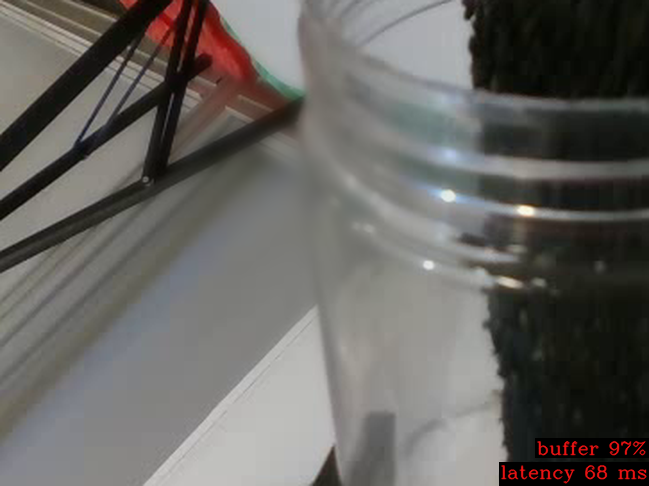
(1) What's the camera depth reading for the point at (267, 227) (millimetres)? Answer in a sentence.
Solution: The depth is 1073 mm.
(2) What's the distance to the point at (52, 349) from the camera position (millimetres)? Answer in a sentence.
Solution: I'd say 1124 mm.
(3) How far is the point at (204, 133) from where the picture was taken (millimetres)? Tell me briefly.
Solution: 1143 mm or so.
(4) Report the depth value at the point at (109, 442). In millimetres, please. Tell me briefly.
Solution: 1000 mm.
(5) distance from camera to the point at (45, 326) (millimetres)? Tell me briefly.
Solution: Depth: 1120 mm.
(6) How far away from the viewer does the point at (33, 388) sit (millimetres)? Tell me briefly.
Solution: 1122 mm or so.
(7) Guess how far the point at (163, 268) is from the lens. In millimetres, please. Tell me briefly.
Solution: About 1130 mm.
